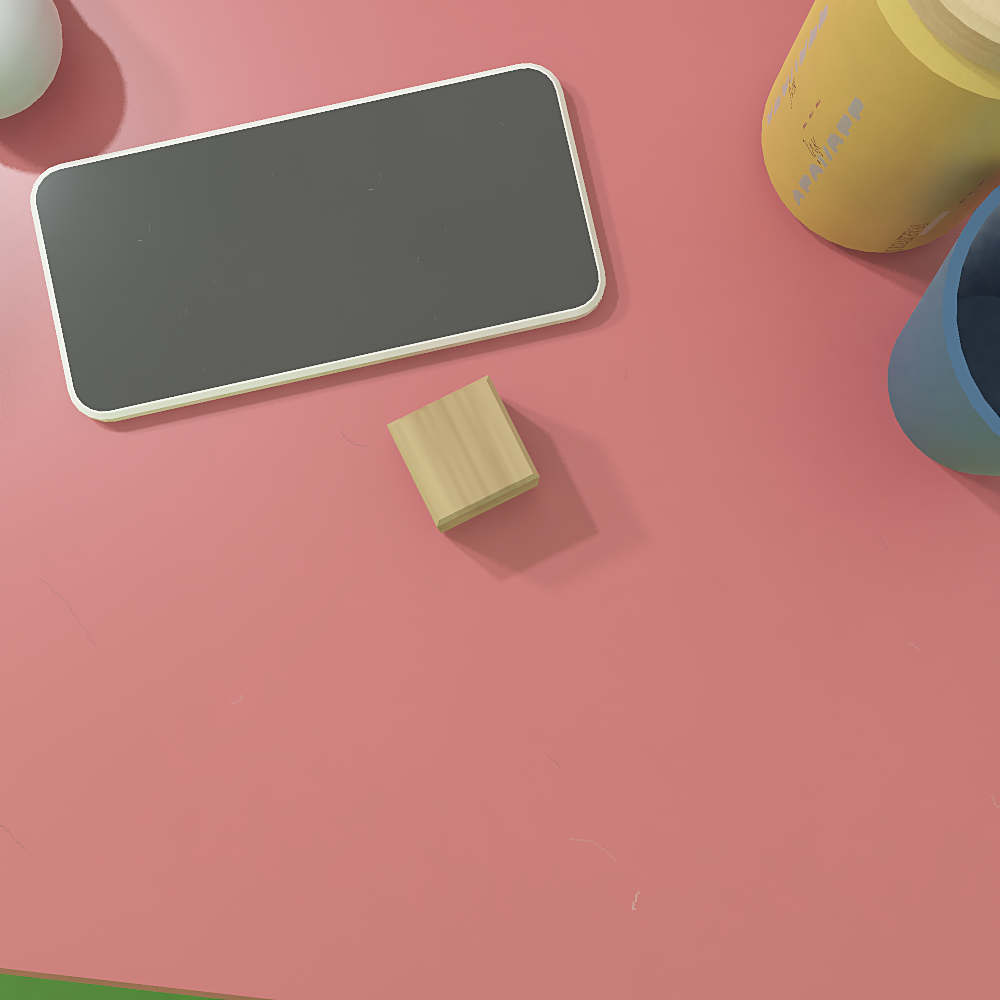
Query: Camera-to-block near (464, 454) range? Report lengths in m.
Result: 0.404 meters.
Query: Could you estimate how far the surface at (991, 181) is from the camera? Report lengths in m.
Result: 0.369 meters.
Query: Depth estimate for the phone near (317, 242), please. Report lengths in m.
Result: 0.430 meters.
